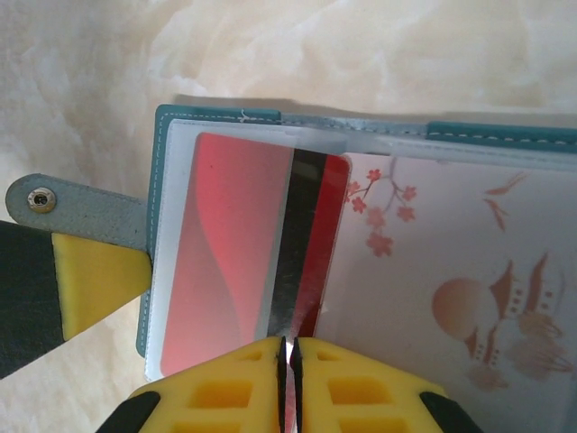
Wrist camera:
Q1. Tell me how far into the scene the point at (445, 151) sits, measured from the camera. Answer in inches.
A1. 3 inches

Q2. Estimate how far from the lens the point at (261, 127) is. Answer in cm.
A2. 11 centimeters

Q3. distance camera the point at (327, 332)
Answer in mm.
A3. 89 millimeters

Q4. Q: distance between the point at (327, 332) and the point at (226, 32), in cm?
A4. 11 centimeters

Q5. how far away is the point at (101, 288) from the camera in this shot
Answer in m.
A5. 0.12 meters

